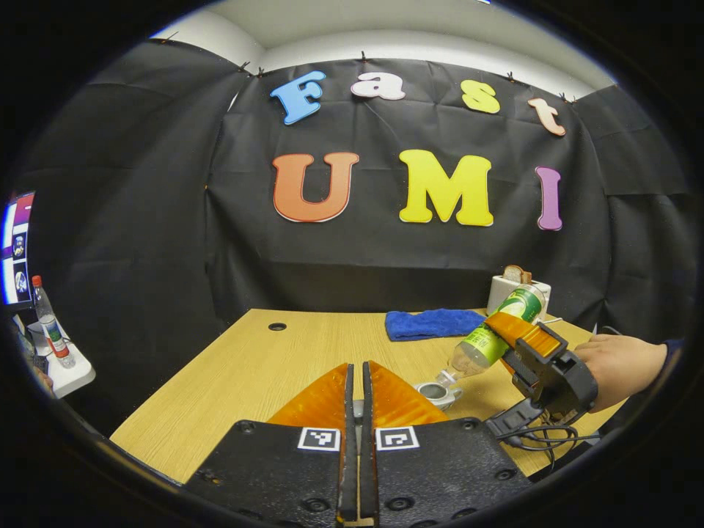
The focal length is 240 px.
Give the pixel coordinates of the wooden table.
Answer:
[253, 381]

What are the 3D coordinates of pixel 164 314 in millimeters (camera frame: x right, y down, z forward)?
(-611, 182, 566)

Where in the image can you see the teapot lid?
(359, 416)

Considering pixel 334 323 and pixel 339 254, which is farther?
pixel 339 254

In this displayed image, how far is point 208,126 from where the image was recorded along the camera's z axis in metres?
0.651

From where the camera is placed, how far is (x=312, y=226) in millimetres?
763

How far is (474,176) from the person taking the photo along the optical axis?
0.700m

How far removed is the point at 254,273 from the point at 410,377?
635 millimetres

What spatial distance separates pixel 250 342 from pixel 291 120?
0.911m

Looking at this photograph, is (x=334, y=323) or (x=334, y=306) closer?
(x=334, y=323)

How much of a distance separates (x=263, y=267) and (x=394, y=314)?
47.4 centimetres

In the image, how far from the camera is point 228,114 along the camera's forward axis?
2.378 feet

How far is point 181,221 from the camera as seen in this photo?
0.632m

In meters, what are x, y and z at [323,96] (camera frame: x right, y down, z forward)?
(-0.125, -0.801, 0.741)

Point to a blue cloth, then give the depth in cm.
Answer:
[433, 323], 61.6 cm

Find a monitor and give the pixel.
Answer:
[17,249]

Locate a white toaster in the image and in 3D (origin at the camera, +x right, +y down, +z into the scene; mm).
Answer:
(499, 292), at (474, 103, 644)

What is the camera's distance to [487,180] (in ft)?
2.280

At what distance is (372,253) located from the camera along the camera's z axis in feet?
2.466

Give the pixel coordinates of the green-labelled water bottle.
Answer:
[490,338]

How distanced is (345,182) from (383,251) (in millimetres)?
299

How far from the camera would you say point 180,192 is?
609 mm
